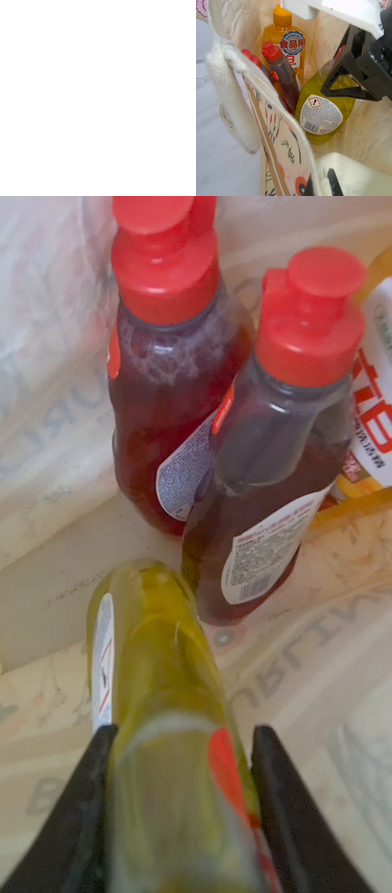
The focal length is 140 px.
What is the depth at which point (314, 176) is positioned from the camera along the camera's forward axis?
7.1 centimetres

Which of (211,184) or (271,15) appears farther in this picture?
(211,184)

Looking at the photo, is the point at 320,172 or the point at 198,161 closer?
the point at 320,172

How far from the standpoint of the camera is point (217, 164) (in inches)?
13.01

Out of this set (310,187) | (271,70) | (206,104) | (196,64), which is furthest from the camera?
(196,64)

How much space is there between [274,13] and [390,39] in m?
0.215

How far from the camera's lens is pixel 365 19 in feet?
0.321

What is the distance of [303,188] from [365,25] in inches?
4.70

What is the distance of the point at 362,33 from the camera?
0.110 metres

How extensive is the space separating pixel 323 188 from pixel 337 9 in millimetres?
113

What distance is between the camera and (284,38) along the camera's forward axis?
27.1 centimetres

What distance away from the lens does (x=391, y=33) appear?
95 millimetres

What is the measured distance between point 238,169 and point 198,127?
0.472 feet

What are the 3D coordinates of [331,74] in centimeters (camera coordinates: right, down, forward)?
(4.0, -2.3, 14.1)

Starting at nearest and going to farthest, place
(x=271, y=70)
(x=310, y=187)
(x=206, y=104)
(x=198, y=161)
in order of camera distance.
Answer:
(x=310, y=187)
(x=271, y=70)
(x=198, y=161)
(x=206, y=104)

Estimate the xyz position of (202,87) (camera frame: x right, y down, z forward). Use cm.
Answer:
(-25.4, -2.8, 46.4)

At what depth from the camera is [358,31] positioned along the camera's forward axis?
0.377 feet

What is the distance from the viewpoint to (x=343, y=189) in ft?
0.316

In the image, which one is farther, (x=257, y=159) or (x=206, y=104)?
(x=206, y=104)

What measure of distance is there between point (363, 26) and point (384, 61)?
0.030 m

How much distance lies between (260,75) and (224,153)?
312 mm

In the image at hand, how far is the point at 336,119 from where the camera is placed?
0.197 metres

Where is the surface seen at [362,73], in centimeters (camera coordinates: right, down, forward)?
(5.7, -1.9, 10.6)
